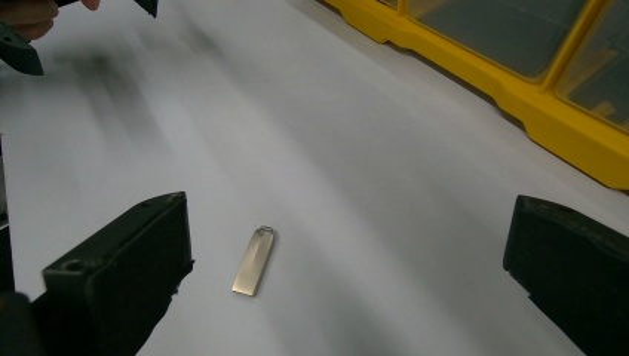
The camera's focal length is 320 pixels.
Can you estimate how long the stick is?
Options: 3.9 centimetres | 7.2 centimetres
3.9 centimetres
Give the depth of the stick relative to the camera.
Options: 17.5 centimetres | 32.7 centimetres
17.5 centimetres
